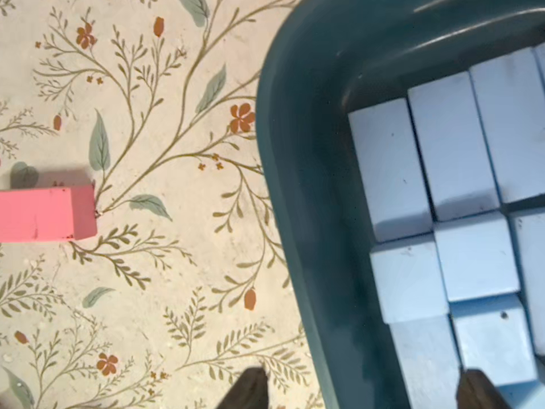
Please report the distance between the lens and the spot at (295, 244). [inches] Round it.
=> 6 in
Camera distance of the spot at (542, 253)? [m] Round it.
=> 0.15 m
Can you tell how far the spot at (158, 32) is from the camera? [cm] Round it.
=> 23 cm
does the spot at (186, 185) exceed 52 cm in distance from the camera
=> no
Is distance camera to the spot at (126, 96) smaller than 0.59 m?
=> yes
